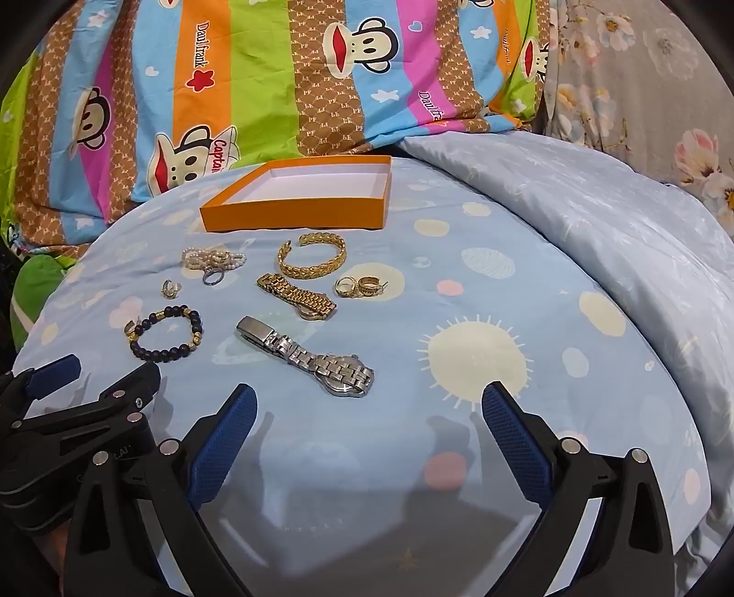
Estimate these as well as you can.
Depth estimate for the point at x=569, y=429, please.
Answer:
The camera is 0.117 m from the point at x=569, y=429.
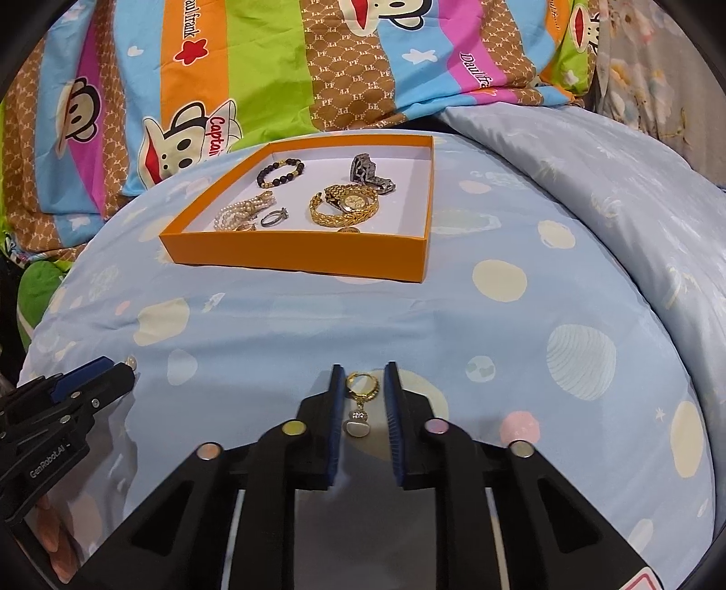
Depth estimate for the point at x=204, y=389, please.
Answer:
The camera is 0.128 m from the point at x=204, y=389.
